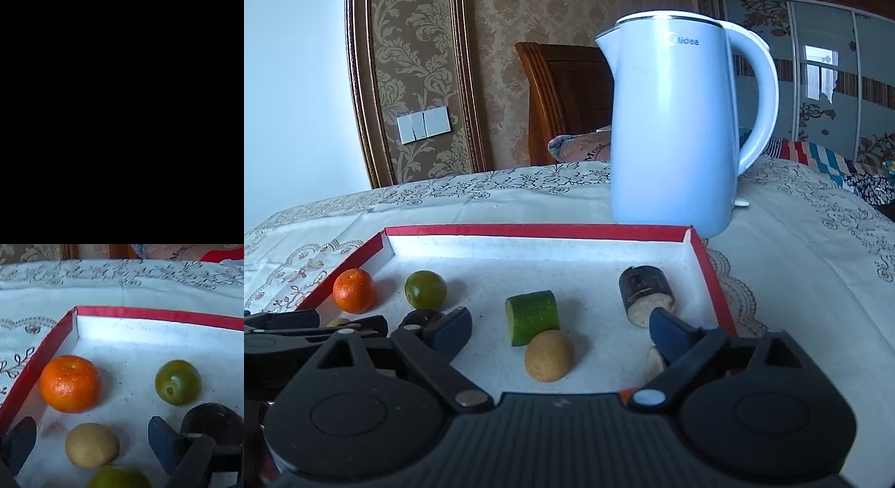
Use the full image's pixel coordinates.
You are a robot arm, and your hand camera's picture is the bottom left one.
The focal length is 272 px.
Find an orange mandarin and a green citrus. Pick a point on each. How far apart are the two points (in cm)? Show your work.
Orange mandarin: at (69, 383), depth ≈ 17.2 cm
Green citrus: at (177, 382), depth ≈ 17.7 cm
Gap across the image ≈ 7.2 cm
Depth gap = 17.7 - 17.2 = 0.5 cm
Total distance = √(gap across the image² + depth gap²) = √(7.2² + 0.5²) = 7.2 cm
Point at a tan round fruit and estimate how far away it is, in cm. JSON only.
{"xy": [91, 446], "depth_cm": 14.2}
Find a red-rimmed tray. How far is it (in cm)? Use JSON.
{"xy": [204, 318], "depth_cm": 23.5}
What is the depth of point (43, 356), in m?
0.203
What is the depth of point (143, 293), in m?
0.362
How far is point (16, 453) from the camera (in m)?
0.108
